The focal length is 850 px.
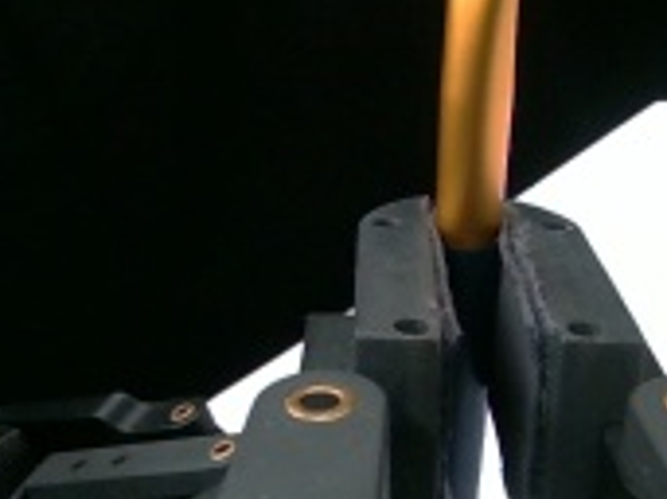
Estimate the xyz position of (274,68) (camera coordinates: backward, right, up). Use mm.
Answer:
(-1162, -78, 248)

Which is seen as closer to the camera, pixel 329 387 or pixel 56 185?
pixel 329 387

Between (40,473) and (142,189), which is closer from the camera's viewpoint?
(40,473)

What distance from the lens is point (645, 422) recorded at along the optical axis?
0.225 feet

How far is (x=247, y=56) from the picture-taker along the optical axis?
1.144 metres

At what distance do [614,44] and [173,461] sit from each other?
4.505ft

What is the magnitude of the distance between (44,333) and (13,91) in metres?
0.304

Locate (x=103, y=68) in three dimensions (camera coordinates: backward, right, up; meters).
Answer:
(-1.071, -0.284, 0.226)

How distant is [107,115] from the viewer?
1.084m

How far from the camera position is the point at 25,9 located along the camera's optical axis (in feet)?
3.357

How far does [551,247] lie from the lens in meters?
0.096

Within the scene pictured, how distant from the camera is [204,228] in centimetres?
116.0

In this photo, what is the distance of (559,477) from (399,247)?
0.031m

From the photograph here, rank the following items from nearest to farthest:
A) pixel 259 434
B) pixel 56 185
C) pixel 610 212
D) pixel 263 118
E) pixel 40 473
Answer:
pixel 259 434
pixel 40 473
pixel 610 212
pixel 56 185
pixel 263 118

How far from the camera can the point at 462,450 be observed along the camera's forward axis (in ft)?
0.337

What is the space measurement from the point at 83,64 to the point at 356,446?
1.071 meters

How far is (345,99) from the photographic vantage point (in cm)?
121.2

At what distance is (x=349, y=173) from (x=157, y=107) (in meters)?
0.289

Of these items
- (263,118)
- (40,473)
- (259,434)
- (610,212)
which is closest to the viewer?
(259,434)

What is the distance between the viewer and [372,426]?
6.8 centimetres

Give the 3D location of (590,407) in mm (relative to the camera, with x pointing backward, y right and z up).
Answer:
(-78, 24, -15)

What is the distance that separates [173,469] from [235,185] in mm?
1023

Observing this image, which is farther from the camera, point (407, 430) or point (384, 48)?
point (384, 48)
